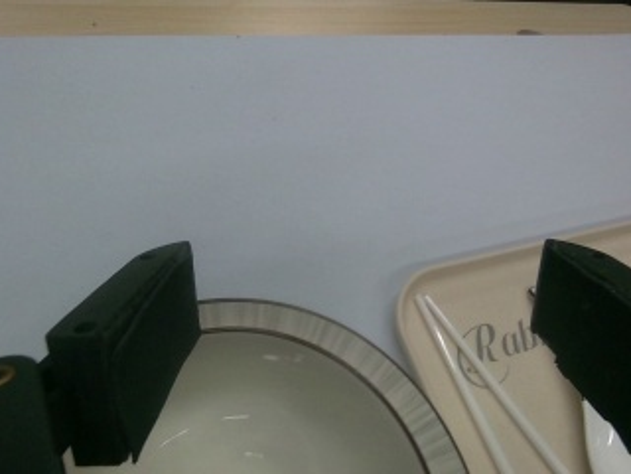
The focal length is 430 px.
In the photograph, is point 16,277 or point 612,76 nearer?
point 16,277

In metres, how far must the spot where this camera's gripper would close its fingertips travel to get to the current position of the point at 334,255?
0.13

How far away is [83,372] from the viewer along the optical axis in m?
0.06

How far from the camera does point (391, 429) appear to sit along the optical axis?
17.9 cm

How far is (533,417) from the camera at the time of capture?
8.31 inches

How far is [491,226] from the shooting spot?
28.3cm

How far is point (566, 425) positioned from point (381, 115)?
0.763 ft

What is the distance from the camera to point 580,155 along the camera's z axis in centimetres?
34.7

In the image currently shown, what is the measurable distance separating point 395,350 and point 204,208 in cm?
13.3

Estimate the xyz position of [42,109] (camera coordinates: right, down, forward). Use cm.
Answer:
(-16.9, -7.9, 26.7)

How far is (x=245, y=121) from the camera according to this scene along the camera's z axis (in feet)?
0.97

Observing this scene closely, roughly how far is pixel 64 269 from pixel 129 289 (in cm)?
16.6

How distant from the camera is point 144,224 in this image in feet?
0.78

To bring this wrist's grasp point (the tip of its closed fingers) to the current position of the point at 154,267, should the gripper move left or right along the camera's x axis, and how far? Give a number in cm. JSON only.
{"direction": "left", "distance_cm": 4.3}

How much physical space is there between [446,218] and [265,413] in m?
0.17

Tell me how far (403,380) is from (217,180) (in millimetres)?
157

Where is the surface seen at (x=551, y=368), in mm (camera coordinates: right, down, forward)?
(128, 71, 229)

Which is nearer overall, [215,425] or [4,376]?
[4,376]

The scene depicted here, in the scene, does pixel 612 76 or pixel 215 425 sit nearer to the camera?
pixel 215 425

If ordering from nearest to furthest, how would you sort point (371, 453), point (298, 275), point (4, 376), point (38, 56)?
point (4, 376) < point (371, 453) < point (298, 275) < point (38, 56)

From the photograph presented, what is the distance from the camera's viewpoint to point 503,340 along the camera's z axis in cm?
23.2

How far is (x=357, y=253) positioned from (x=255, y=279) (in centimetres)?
6.2

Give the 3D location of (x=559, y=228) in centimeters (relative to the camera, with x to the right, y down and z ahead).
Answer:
(17.0, -0.6, 29.5)

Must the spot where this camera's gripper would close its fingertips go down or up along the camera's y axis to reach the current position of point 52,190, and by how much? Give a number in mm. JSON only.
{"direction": "up", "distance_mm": 33}

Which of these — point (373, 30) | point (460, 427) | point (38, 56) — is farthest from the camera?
point (373, 30)

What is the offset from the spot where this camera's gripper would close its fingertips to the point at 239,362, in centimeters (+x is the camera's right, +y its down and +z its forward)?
(-4.5, 4.8, 7.6)

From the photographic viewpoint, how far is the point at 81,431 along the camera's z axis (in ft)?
0.22
